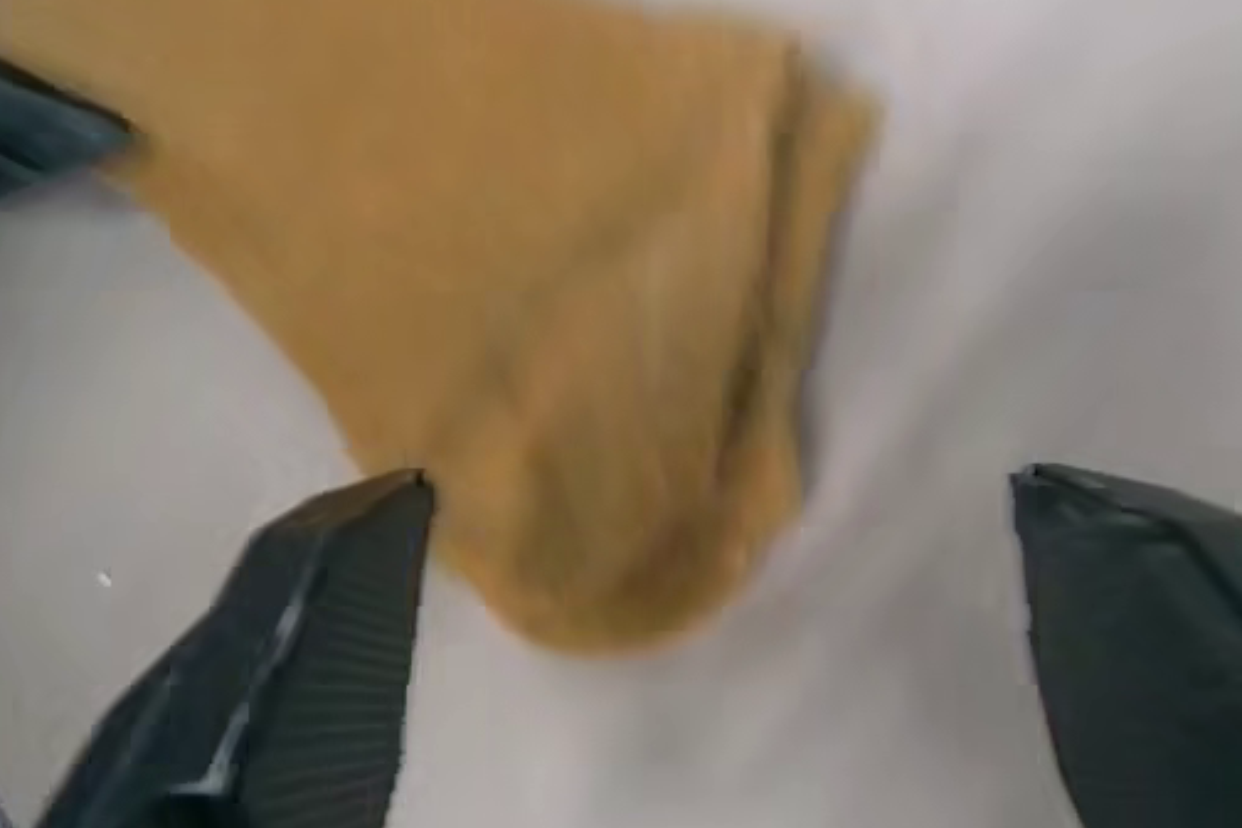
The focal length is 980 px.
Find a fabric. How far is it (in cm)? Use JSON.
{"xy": [526, 213], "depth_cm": 16.2}
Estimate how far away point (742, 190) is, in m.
0.15
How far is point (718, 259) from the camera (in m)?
0.14
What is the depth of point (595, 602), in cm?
13.8
